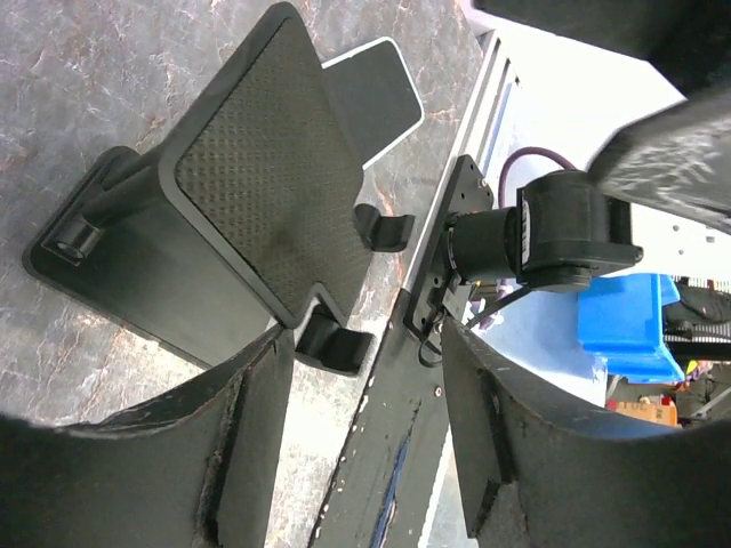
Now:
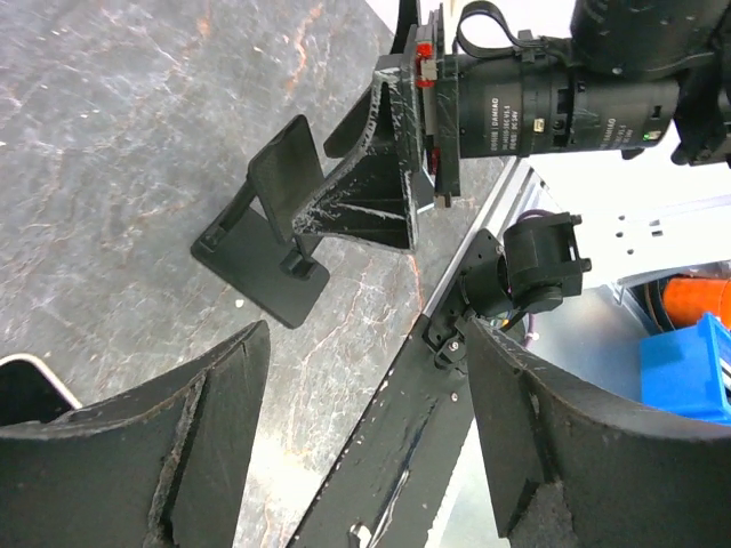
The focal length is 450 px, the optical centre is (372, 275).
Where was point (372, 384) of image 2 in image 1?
[351, 406]
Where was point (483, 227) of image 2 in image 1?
[464, 151]
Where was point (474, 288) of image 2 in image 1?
[467, 252]
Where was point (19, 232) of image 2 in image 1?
out of view
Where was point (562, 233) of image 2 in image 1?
[614, 204]
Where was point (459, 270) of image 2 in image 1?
[442, 219]
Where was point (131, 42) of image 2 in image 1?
out of view
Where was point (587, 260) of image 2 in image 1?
[639, 249]
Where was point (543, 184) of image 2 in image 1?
[517, 81]
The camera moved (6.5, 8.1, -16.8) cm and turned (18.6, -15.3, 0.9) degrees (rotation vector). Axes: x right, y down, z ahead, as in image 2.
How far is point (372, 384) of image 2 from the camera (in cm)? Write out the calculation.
Same point in image 1: (351, 406)
Lens distortion: small
With the camera's turn undone = (351, 406) rotated by (-18.6, 15.3, -0.9) degrees = (485, 595)
Shift in y = 595 - 384 = 211 px
Pixels from centre = 595 - 275 = 320 px
Depth = (focal length * move down - pixels from centre * move ahead) / shift = (450 * 8.1 - 320 * (-16.8)) / 211 = (3645 - (-5376)) / 211 = 9021 / 211 = 42.8 cm
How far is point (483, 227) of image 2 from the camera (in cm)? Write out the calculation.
Same point in image 1: (464, 151)
Lens distortion: small
With the camera's turn undone = (464, 151) rotated by (-18.6, 15.3, -0.9) degrees = (593, 294)
Shift in x = 593 - 483 = 110 px
Pixels from centre = 593 - 372 = 221 px
Depth = (focal length * move right - pixels from centre * move ahead) / shift = (450 * 6.5 - 221 * (-16.8)) / 110 = (2925 - (-3712.8)) / 110 = 6637.8 / 110 = 60.3 cm
